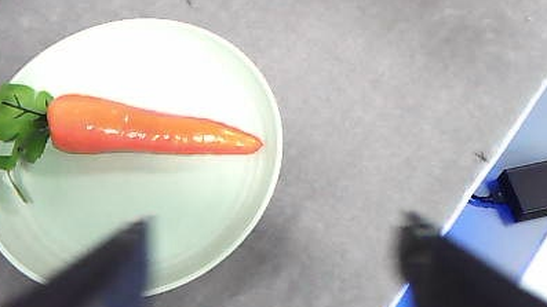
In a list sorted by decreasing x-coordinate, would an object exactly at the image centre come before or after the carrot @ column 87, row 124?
before
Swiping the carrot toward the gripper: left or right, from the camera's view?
right
